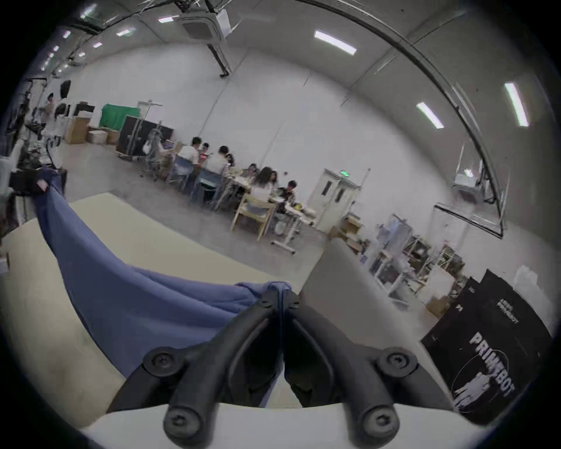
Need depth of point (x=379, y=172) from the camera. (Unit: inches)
221.6in

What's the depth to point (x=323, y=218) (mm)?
6217mm

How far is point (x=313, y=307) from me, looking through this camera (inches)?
35.9in

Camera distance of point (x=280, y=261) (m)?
2.708m

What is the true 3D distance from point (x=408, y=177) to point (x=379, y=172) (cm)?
168.8cm

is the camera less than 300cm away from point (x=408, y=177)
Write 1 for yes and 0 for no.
0

